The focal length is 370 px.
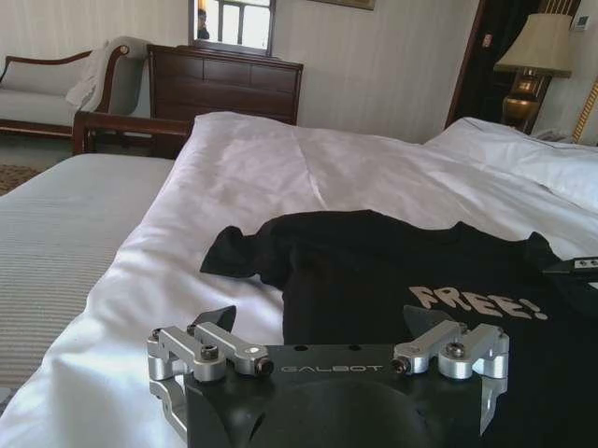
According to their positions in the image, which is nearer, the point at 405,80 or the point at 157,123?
the point at 157,123

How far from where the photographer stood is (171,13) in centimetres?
299.5

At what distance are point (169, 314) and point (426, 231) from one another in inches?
17.47

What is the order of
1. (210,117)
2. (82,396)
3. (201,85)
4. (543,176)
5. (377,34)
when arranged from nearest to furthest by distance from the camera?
(82,396) → (543,176) → (210,117) → (201,85) → (377,34)

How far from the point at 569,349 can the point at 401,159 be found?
88.2 cm

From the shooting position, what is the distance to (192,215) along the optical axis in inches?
23.03

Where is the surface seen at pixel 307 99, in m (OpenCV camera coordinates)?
(0.057, -1.205, 3.418)

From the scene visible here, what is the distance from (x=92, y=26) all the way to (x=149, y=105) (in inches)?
28.71

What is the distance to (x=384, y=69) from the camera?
134.16 inches

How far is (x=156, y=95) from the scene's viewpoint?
2802mm

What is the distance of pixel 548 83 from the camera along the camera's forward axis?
2443 millimetres

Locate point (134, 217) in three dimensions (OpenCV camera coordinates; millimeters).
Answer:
(-435, -32, 955)

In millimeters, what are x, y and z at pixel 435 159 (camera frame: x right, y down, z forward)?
(452, -237, 1244)

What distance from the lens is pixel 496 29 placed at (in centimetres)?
322.0

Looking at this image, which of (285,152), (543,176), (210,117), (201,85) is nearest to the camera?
(285,152)

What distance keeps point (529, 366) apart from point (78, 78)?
3570 millimetres

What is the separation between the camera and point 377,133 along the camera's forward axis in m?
3.64

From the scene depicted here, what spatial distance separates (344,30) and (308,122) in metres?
0.85

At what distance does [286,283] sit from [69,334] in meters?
0.22

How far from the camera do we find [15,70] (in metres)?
2.91

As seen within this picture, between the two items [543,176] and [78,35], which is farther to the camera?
[78,35]

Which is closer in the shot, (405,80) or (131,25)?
(131,25)

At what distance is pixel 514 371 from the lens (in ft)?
1.15
